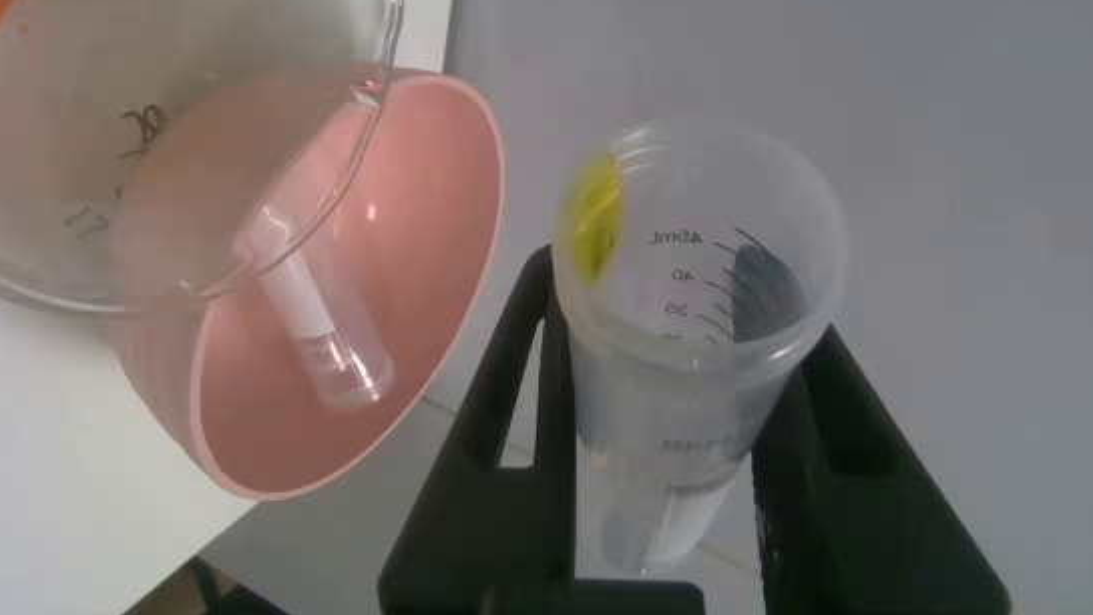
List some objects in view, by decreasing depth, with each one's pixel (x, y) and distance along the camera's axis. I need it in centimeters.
1. pink bowl: [414, 230]; 27.8 cm
2. small clear vial: [340, 350]; 25.1 cm

